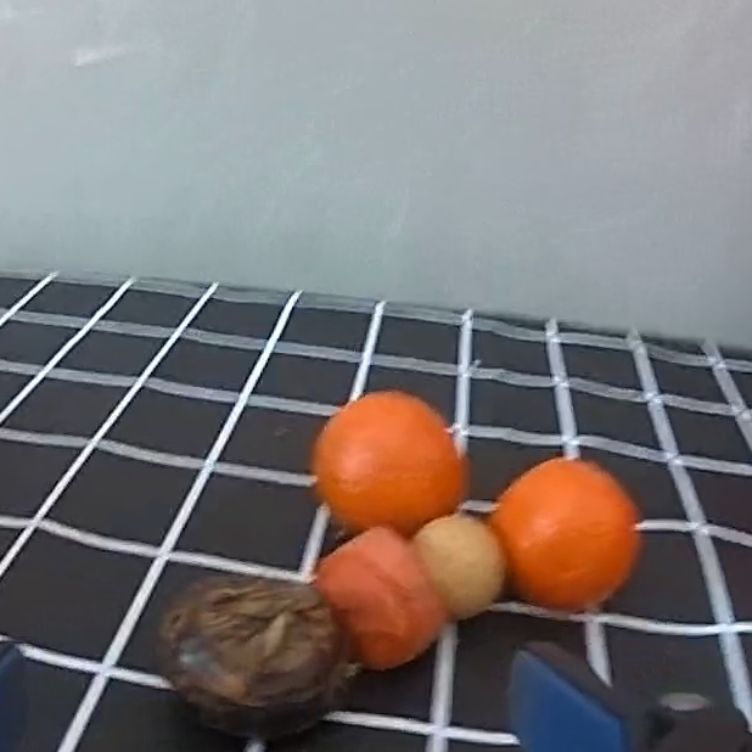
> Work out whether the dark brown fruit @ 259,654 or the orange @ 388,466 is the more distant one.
My answer is the orange.
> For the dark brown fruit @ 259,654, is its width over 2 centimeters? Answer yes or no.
yes
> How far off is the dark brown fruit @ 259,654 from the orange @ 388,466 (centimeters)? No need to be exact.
My estimate is 7 centimeters.
